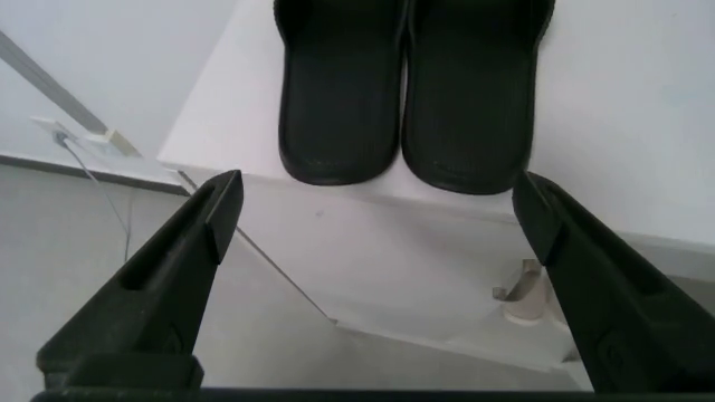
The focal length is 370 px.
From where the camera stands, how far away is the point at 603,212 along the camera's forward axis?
0.775 feet

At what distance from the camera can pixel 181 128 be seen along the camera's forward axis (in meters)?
0.308

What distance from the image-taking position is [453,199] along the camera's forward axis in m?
0.243

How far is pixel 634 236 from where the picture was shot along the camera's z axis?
0.744ft

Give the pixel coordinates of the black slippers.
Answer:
(413,89)

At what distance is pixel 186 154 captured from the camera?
29.6cm

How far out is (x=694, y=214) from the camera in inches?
9.07
